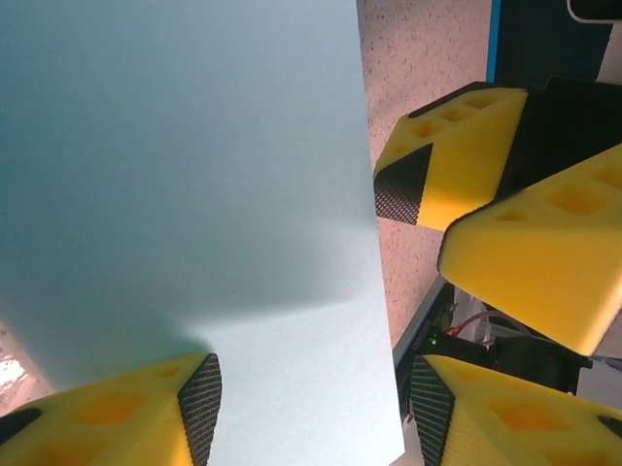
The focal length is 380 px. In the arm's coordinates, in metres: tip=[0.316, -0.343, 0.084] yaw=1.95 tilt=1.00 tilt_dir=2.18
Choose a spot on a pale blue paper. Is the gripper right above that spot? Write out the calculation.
Pale blue paper: pixel (194, 175)
Spot straight below the gripper: (279, 355)
Gap right in the image ≈ -0.017 m
Gap up in the image ≈ 0.049 m
Image right, in the arm's axes = (cos(yaw), sin(yaw)) = (cos(1.95), sin(1.95)) = (-0.370, 0.929)
Image up, in the arm's axes = (-sin(yaw), cos(yaw)) = (-0.929, -0.370)
Move = gap right * image right + gap up * image up = -0.017 * (-0.370, 0.929) + 0.049 * (-0.929, -0.370) = (-0.039, -0.034) m
Goal = tip + move = (0.316, -0.343) + (-0.039, -0.034) = (0.277, -0.377) m
Distance to move = sqrt((-0.039)^2 + (-0.034)^2) = 0.052 m
Lined up (within 0.02 m)? 0.052 >= 0.02, so no
